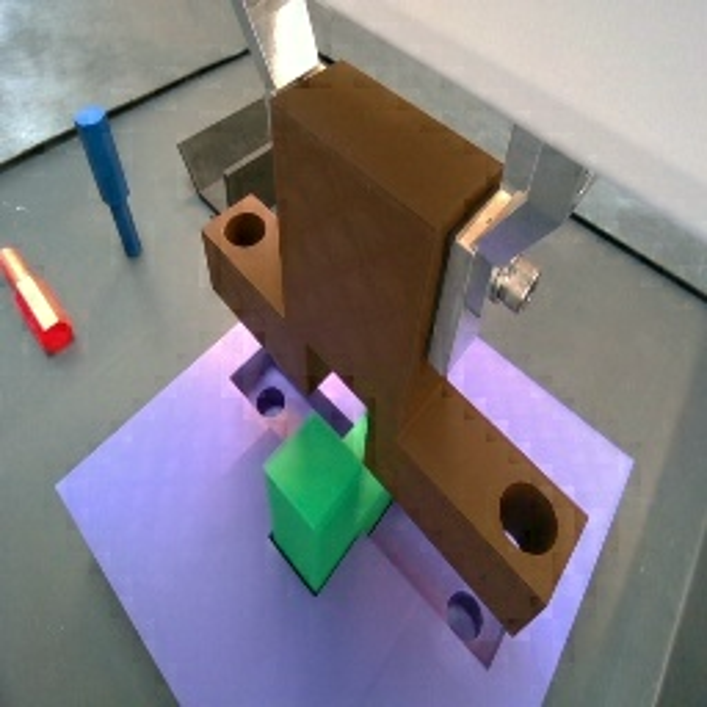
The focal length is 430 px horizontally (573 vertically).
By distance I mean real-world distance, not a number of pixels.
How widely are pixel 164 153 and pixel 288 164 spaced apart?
0.413 meters

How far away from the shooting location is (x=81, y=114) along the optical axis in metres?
0.326

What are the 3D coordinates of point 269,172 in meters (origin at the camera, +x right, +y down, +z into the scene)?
(-0.073, -0.133, 0.417)

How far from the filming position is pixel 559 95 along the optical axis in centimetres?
6.2

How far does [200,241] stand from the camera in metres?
0.411

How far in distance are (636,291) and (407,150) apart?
1.242 ft

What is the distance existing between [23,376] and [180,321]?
0.119 m

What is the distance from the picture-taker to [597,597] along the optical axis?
10.39 inches

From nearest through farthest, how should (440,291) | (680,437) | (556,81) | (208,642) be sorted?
1. (556,81)
2. (440,291)
3. (208,642)
4. (680,437)

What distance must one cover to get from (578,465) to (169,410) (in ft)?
0.784

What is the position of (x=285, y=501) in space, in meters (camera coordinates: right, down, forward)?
(-0.024, 0.044, 0.175)

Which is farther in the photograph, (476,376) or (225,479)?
(476,376)

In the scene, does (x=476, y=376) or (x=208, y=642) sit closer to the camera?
(x=208, y=642)

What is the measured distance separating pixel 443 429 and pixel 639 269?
0.363 meters

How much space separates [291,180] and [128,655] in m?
0.220

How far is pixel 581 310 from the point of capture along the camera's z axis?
0.384 metres

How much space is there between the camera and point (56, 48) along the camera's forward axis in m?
0.479

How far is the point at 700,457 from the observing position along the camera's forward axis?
1.036 feet

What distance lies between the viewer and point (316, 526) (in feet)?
0.549

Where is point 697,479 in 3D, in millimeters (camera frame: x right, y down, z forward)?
(252, 66, 307)

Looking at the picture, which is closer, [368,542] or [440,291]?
[440,291]

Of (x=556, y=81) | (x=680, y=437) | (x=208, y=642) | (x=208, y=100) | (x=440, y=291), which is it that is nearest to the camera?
(x=556, y=81)

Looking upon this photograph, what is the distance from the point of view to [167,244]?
0.408m
